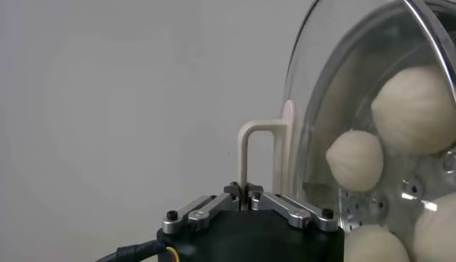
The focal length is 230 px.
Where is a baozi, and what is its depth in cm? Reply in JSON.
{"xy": [353, 154], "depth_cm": 27.7}
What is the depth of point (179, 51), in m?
0.532
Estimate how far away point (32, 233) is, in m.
0.600
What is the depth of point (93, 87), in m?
0.545
